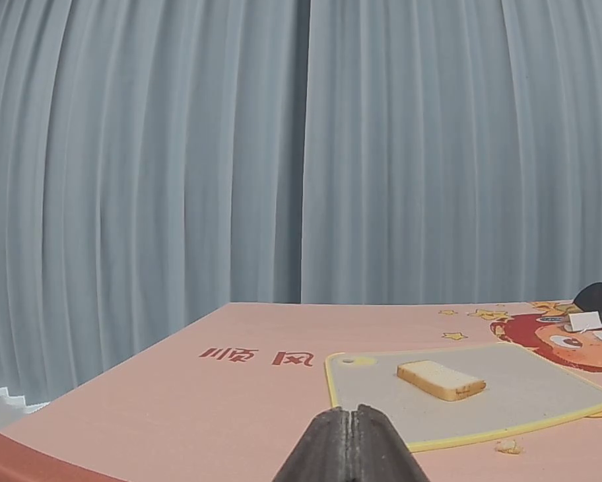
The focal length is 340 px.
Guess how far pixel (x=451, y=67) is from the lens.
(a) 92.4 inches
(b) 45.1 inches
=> b
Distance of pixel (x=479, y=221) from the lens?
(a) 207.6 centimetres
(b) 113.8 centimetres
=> b
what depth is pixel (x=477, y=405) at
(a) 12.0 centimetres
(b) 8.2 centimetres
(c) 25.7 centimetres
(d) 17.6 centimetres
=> c
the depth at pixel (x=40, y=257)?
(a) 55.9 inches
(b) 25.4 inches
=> a
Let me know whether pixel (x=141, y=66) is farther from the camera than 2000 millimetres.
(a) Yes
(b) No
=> b
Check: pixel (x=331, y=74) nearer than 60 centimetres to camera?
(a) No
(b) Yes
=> a
